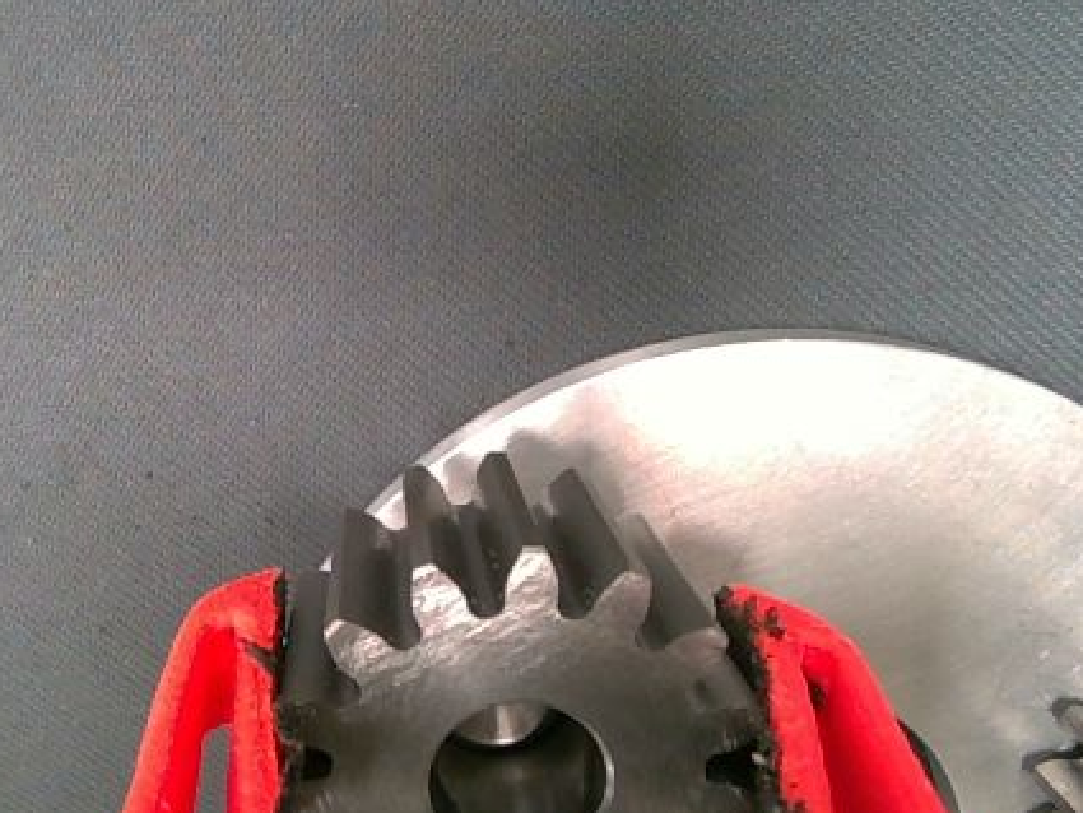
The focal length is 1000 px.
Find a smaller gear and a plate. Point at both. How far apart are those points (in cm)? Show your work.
Smaller gear: pixel (521, 768), depth ≈ 8.9 cm
Plate: pixel (839, 493), depth ≈ 12.5 cm
Difference across the image ≈ 4.9 cm
Depth difference = 12.5 - 8.9 = 3.6 cm
Distance = sqrt(difference across the image^2 + depth difference^2) = sqrt(4.9^2 + 3.6^2) = 6.1 cm
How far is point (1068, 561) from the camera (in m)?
0.126
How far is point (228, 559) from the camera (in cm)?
13.5
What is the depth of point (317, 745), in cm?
8.1
